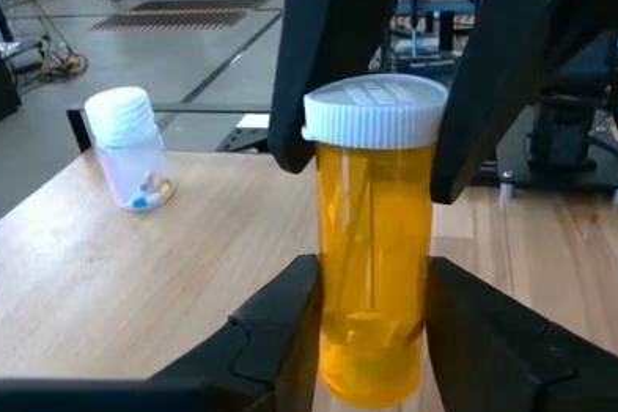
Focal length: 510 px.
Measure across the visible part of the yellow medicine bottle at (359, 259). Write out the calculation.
Actual span ≈ 6.5 cm
Endpoints: (347, 401), (377, 75)
Apparent span = √((377 - 347)² + (401 - 75)²) = 327 px
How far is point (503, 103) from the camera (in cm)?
8.9
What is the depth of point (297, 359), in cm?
7.1
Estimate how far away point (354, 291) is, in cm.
9.5
